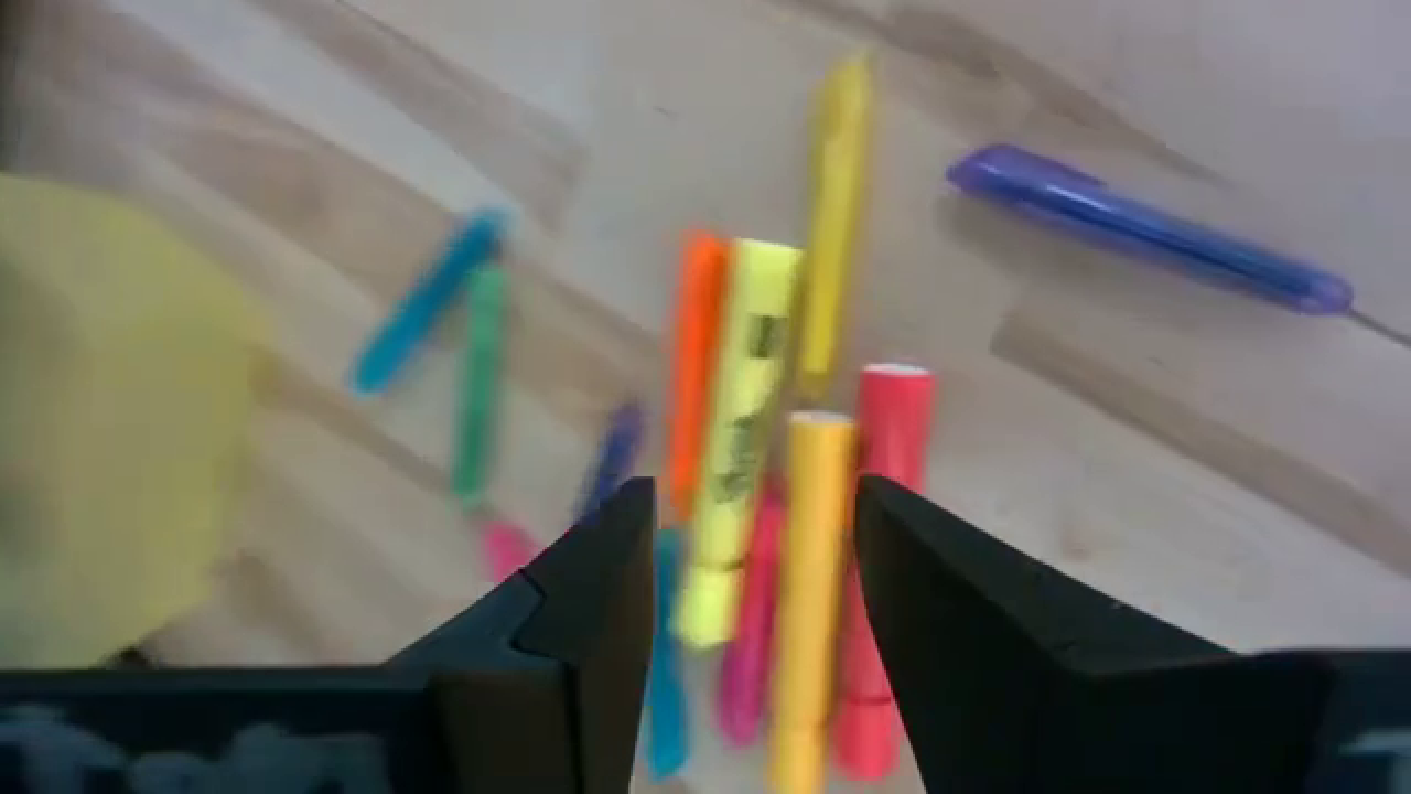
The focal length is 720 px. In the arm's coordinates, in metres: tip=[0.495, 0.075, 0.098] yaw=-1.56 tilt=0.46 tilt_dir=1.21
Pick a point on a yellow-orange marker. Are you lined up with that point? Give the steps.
Yellow-orange marker: at (810, 578)
Going straight down, the gripper lands at: (888, 402)
Offset right in the picture ≈ -0.018 m
Offset up in the picture ≈ -0.050 m
Picture right, in the arm's axes = (cos(yaw), sin(yaw)) = (cos(-1.56), sin(-1.56)) = (0.011, -1.000)
Picture up, in the arm's axes = (-sin(yaw), cos(yaw)) = (1.000, 0.011)
Move = offset right · picture right + offset up · picture up = -0.018 · (0.011, -1.000) + (-0.050) · (1.000, 0.011) = (-0.050, 0.017) m
New position = tip + move = (0.495, 0.075) + (-0.050, 0.017) = (0.445, 0.092) m
Length of the move = √((-0.050)² + 0.017²) = 0.053 m
Lined up (within 0.02 m)? 0.053 ≥ 0.02, so no
